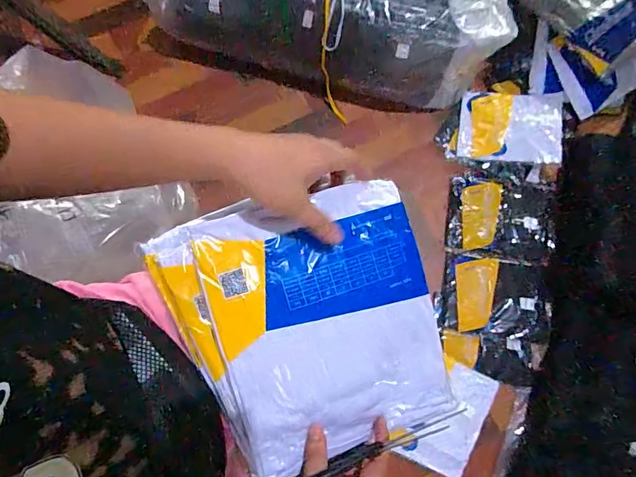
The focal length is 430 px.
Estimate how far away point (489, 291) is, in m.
1.04
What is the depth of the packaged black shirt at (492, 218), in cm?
109.1
